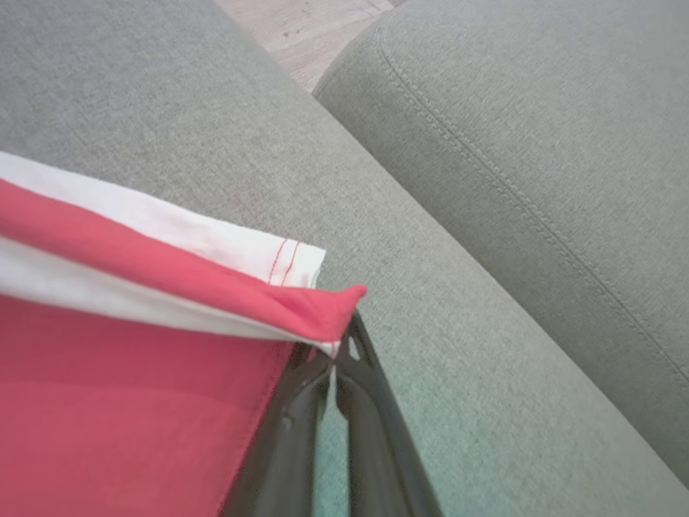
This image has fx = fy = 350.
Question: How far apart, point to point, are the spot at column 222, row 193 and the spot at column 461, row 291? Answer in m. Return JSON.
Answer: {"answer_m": 0.126}

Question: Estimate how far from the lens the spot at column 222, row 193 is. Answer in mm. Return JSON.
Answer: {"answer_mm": 157}

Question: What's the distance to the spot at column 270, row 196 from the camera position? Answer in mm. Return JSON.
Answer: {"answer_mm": 165}

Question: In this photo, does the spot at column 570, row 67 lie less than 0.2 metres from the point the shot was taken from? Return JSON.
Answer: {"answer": false}

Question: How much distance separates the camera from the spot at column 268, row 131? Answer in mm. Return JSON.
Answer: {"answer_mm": 181}

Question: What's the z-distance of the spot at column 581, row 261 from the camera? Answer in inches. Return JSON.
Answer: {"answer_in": 10.9}

